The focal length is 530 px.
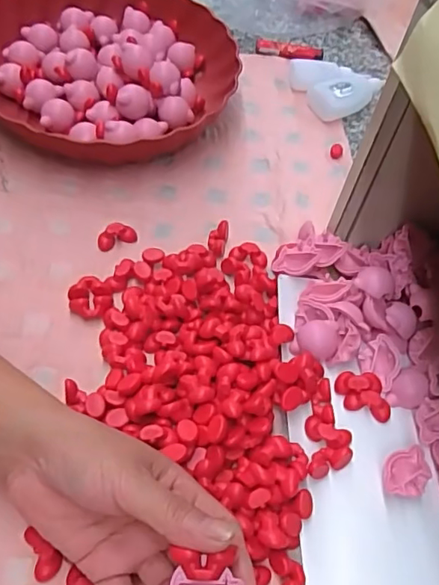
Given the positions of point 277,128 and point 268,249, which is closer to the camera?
point 268,249

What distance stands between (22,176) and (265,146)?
0.23 meters

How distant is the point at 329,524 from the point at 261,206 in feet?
0.90

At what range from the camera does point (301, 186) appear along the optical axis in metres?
0.49

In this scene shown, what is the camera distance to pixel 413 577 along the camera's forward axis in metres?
0.31

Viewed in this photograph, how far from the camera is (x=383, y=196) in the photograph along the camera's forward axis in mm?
375

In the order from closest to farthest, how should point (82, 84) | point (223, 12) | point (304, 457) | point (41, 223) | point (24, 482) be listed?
point (24, 482) < point (304, 457) < point (41, 223) < point (82, 84) < point (223, 12)

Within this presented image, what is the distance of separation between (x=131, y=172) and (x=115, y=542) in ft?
1.07

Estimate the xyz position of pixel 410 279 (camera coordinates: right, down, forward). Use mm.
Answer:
(142, -9, 389)

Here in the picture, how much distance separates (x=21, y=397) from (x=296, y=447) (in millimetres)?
172

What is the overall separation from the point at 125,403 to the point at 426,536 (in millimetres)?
210

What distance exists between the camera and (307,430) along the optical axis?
0.35 meters

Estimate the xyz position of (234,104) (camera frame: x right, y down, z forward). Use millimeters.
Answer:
(15, -188, 543)

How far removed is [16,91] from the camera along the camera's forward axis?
1.670 feet

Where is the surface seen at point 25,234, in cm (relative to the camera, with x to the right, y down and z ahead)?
(-15.5, -4.6, 43.2)

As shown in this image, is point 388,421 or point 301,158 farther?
point 301,158

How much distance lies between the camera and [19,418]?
0.928 feet

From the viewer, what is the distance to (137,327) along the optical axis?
0.38 meters

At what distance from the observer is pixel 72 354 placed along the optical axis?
383mm

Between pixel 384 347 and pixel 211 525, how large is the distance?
18.9 centimetres

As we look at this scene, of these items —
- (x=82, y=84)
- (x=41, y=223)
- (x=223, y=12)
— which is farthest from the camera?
(x=223, y=12)

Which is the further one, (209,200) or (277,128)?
(277,128)

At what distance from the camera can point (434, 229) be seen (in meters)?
0.41
